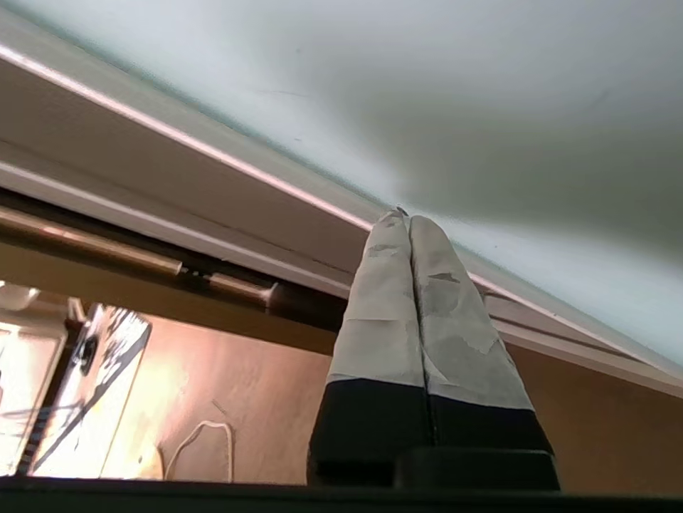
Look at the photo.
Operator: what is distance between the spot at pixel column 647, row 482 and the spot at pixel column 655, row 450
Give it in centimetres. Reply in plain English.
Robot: It comes to 4.7 centimetres.
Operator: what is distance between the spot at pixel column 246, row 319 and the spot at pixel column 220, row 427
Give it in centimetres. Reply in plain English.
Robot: It comes to 100.9 centimetres.
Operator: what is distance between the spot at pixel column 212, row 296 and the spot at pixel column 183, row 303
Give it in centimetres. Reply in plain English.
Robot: It comes to 4.8 centimetres.
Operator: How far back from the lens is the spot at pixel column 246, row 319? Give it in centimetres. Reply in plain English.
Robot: It's roughly 78.1 centimetres from the lens.
